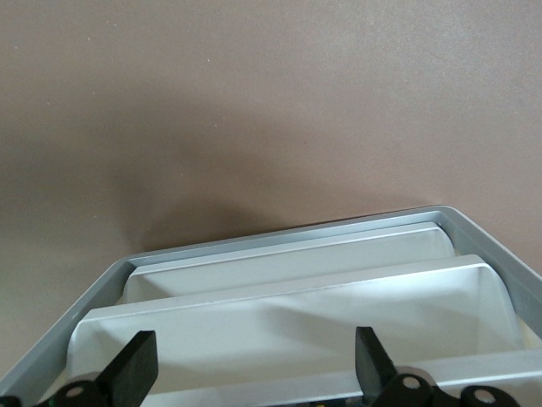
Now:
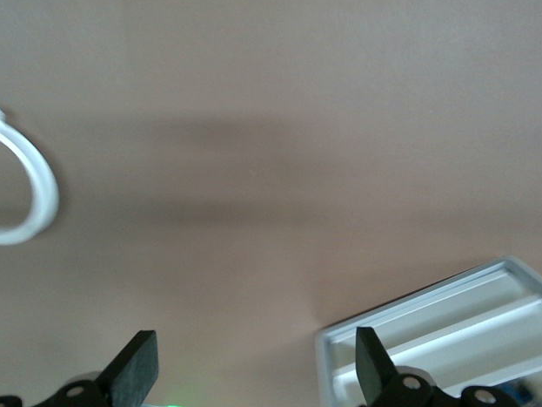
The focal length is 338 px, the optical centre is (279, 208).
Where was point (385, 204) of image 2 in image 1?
[264, 43]
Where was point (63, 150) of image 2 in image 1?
out of view
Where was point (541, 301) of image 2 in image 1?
[474, 271]
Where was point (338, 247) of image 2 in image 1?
[169, 106]
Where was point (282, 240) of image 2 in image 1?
[70, 60]
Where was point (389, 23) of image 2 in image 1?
out of view
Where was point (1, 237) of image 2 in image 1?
out of view
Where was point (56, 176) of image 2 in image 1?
out of view
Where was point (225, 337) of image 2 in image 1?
out of view
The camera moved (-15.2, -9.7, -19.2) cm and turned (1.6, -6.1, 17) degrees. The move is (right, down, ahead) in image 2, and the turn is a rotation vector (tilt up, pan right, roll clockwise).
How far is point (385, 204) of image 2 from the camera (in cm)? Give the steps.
Match in image 1: (264, 43)
Lens distortion: small
Without the rotation = (264, 43) rotated by (-1.6, 6.1, -17) degrees = (254, 62)
Shift in y = 62 - 204 = -142 px
Pixels from centre = 62 - 208 = -146 px
Depth = (focal length × move down - pixels from centre × move ahead) / shift = (338 × (-9.7) - (-146) × (-19.2)) / (-142) = (-3278.6 - 2803.2) / (-142) = -6081.8 / (-142) = 42.8 cm
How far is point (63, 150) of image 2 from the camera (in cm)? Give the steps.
Match in image 1: out of view, so can't triangulate
Depth by eye ≈ 41.7 cm
